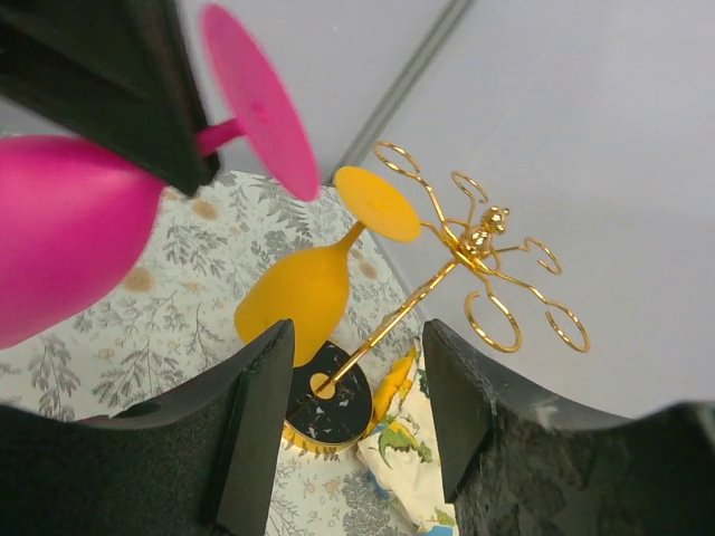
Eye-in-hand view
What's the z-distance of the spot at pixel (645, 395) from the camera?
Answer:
about 57.5 cm
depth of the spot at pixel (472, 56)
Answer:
about 75.6 cm
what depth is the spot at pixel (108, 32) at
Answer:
about 13.5 cm
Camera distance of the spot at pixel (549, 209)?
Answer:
about 66.4 cm
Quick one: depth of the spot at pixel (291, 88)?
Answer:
about 76.3 cm
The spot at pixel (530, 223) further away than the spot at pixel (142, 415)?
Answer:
yes
